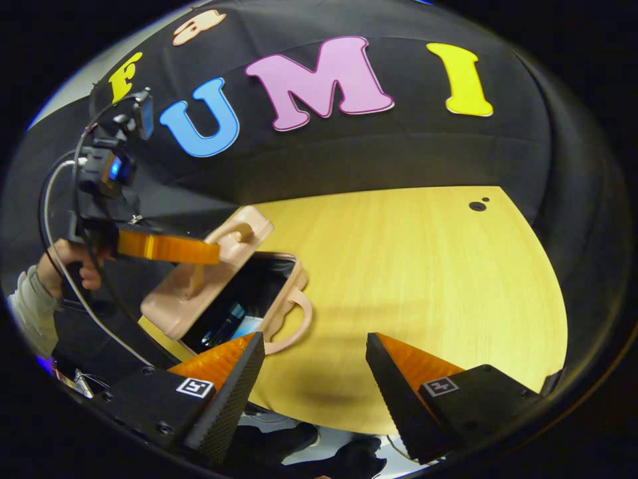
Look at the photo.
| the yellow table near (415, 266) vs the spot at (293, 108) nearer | the yellow table near (415, 266) |
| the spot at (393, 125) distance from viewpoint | 51 centimeters |
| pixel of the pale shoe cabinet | not in this picture |
